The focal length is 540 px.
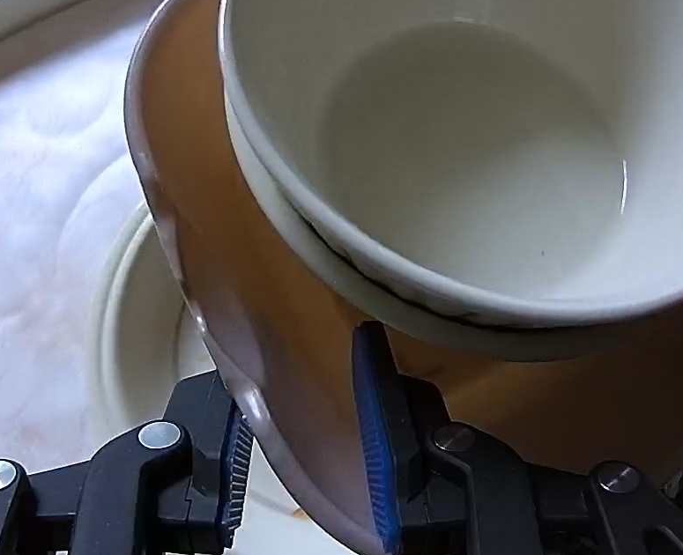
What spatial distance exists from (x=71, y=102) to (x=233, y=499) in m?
0.26

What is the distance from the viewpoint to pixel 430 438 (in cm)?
8.5

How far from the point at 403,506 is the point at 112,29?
0.31 meters

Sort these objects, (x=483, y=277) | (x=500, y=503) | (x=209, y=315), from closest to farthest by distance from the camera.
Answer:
(x=500, y=503) → (x=209, y=315) → (x=483, y=277)

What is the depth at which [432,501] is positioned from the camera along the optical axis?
0.251ft

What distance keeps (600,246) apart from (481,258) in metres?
0.03

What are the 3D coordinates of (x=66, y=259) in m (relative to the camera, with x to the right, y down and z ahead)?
(-0.129, -0.005, 0.233)

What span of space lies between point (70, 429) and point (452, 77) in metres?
0.20

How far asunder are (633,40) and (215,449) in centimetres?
13.5

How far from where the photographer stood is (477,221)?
0.12 meters

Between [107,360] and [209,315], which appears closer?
[209,315]

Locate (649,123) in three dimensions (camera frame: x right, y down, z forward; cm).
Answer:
(8.0, -3.6, 11.9)

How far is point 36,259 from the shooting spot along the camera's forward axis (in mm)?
233

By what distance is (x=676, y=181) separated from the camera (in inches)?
4.24

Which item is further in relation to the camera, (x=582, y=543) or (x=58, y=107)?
(x=58, y=107)

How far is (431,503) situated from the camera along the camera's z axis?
0.250 ft

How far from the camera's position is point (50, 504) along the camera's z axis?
0.07 meters

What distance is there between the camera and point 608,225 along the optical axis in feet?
0.40

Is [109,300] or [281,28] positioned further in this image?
[109,300]

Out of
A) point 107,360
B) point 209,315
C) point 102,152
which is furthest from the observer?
point 102,152

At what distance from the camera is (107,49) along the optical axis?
27.4cm

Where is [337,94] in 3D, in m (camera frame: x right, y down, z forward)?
(-0.001, -0.044, 0.126)

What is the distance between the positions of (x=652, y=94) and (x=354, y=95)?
7.8 centimetres
